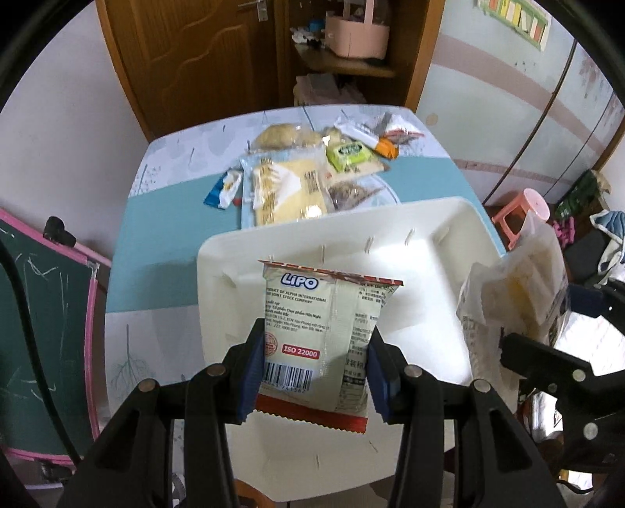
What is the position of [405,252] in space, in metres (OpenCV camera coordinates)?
(0.128, -0.016, 0.307)

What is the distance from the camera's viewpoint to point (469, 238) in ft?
0.837

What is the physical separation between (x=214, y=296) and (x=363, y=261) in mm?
183

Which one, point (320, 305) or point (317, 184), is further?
point (317, 184)

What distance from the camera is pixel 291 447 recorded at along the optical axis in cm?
20.5

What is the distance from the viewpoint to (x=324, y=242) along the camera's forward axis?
0.272 m

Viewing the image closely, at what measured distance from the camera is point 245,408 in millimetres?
68

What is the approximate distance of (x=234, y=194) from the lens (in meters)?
0.335

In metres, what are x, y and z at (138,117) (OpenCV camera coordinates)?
(-0.999, -0.852, 0.919)

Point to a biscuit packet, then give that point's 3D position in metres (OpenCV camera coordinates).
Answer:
(327, 336), at (0.007, 0.031, 0.100)

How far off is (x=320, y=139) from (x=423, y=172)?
0.194 m

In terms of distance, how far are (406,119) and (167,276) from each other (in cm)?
59.1

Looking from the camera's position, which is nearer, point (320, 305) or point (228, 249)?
point (320, 305)

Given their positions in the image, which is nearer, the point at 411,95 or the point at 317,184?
the point at 317,184

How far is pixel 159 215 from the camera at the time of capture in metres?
0.338

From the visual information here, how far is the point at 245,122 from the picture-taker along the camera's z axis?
1.463ft

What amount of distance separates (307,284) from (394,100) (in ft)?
2.726

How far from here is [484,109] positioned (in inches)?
23.17
